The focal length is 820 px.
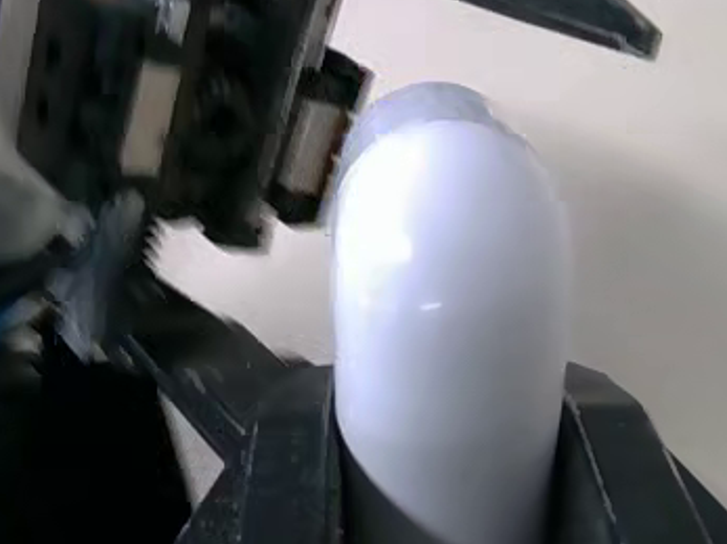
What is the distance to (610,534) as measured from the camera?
0.206ft

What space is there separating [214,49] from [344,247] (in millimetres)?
89

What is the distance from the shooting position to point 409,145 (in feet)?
0.232

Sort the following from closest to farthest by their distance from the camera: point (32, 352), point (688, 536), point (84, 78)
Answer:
point (688, 536) → point (84, 78) → point (32, 352)

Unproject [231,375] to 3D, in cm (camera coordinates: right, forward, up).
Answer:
(-2.3, 14.2, -1.8)

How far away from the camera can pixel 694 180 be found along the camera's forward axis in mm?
261

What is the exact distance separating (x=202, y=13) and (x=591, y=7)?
69mm

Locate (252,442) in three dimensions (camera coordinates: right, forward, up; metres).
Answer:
(-0.010, 0.075, -0.016)

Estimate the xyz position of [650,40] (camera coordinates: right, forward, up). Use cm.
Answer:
(3.4, 9.7, 2.7)

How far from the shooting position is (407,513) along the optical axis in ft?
0.226

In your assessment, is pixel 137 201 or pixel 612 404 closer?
pixel 612 404

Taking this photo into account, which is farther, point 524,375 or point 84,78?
point 84,78

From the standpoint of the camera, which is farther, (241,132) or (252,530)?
(241,132)

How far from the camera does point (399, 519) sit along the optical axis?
0.228 ft

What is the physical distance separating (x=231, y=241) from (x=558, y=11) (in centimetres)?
8.6

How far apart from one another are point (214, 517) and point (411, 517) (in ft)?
0.054

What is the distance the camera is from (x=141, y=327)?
156mm

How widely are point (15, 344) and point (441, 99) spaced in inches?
10.14

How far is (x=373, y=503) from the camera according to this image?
7.1cm

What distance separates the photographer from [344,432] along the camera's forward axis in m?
0.073

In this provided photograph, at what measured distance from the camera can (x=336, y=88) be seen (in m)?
0.163

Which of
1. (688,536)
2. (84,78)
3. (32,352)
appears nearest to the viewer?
(688,536)
